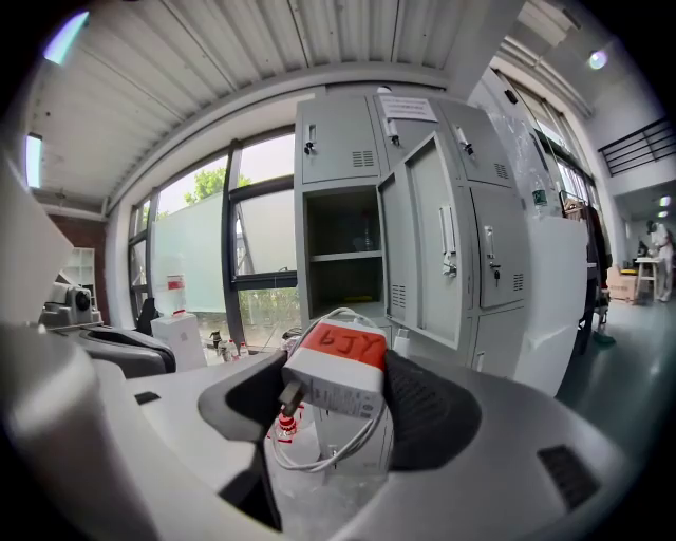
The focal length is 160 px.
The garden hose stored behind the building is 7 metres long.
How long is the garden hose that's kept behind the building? The garden hose is 7 metres long.
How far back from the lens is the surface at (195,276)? Depth: 144.2 cm.
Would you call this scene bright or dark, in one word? Bright
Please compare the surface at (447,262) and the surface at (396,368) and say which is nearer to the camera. Looks like the surface at (396,368).
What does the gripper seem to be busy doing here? It seems to be holding a white charger in front of some grey lockers, perhaps to put it away.
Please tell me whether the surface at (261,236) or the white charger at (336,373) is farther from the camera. The surface at (261,236) is the more distant one.
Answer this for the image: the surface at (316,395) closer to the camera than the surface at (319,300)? yes
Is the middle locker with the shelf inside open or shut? It's open
